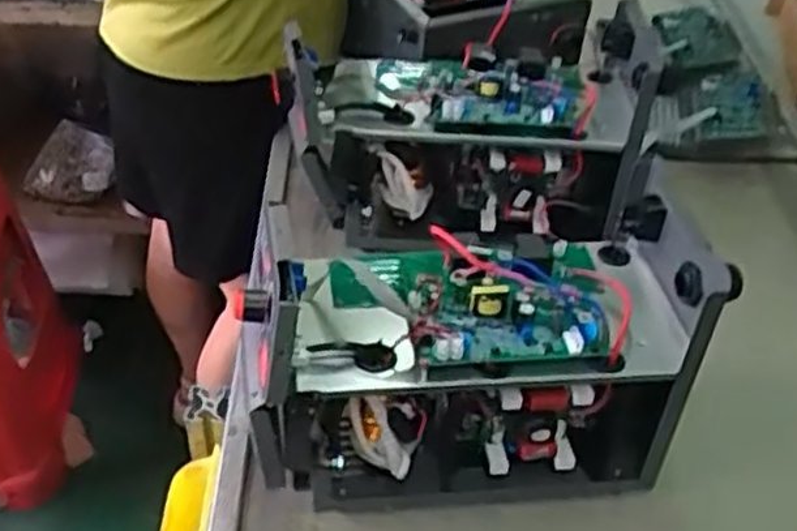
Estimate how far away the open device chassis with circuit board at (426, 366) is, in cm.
69.9
